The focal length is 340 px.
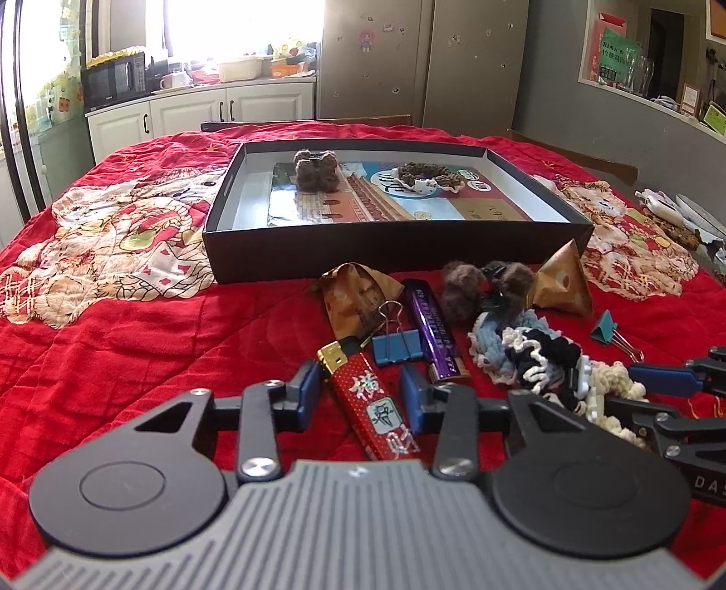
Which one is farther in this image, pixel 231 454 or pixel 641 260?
pixel 641 260

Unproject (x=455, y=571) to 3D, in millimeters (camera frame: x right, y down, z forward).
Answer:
(14, 41, 34)

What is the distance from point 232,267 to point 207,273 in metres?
0.030

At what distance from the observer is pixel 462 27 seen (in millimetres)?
1071

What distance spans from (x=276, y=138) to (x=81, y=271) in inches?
14.65

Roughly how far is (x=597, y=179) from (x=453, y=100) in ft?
3.322

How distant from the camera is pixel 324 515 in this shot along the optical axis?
4.7 cm

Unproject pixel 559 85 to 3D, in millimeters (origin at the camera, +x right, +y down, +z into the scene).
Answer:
(867, -882, 1078)

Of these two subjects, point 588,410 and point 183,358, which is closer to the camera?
point 588,410

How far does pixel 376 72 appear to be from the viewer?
118.4 centimetres

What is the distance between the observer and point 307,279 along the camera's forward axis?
22.8 centimetres

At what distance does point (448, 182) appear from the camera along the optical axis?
1.081ft

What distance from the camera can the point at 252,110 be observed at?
1.517m

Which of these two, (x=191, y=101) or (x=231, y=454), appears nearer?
(x=231, y=454)

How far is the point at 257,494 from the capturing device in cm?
5.1

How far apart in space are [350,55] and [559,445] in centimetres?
144.8

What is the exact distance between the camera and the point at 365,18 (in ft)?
3.369
